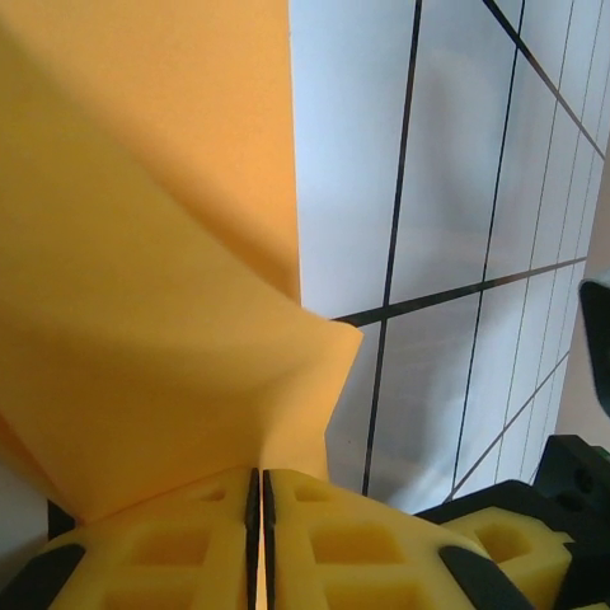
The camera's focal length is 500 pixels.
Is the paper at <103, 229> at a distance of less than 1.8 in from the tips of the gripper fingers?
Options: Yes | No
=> No
